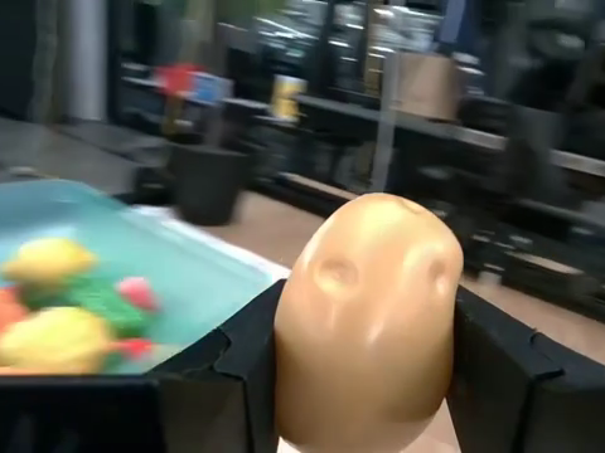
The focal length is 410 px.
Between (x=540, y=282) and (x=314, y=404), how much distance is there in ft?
1.651

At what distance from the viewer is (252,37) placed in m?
3.659

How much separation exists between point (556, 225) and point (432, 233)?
776 millimetres

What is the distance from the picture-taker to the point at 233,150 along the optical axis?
560 millimetres

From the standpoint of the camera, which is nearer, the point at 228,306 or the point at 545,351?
the point at 545,351

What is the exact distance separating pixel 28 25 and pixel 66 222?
4.559m

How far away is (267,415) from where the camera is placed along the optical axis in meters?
0.080

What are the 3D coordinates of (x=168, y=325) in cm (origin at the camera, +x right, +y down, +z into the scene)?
(-10.3, 7.7, 32.0)

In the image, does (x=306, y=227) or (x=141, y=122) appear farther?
(x=141, y=122)

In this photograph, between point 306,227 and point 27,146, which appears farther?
point 27,146

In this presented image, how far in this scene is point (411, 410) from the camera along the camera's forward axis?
0.080 meters

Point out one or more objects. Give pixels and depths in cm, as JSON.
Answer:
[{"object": "potato", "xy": [368, 320], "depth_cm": 7.7}]

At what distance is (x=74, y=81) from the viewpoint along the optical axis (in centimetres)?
447.5

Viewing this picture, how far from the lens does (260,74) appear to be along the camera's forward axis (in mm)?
3650

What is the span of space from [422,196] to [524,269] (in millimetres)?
400

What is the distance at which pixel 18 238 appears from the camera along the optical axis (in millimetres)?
378

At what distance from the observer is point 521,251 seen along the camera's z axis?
0.538 m

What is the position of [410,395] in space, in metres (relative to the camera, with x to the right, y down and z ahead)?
(0.021, 0.034, 0.079)
